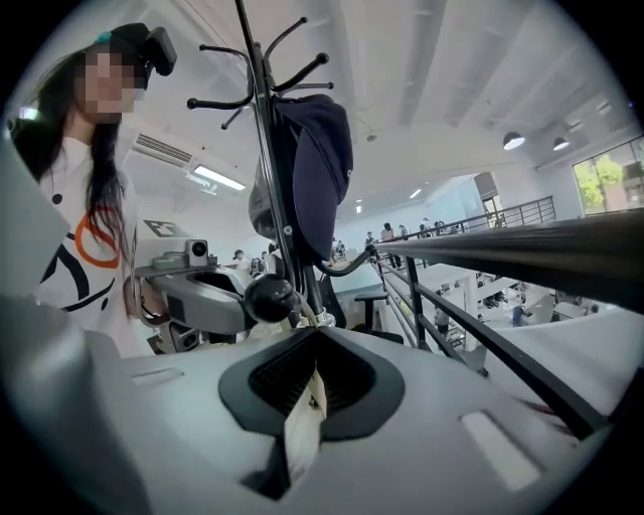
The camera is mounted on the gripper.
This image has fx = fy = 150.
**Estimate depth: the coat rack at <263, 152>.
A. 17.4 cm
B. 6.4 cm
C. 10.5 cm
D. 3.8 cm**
A. 17.4 cm

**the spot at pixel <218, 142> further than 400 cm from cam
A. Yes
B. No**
B. No

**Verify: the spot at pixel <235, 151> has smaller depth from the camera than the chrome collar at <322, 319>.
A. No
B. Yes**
A. No

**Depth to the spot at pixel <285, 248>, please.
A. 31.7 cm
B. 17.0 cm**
B. 17.0 cm

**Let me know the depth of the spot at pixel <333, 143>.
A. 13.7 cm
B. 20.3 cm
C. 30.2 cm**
A. 13.7 cm

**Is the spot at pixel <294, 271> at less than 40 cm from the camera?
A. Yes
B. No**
A. Yes

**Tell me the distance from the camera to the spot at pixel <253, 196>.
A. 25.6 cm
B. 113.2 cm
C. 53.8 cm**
A. 25.6 cm

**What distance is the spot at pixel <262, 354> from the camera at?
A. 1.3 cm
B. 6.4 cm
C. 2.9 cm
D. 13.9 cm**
B. 6.4 cm

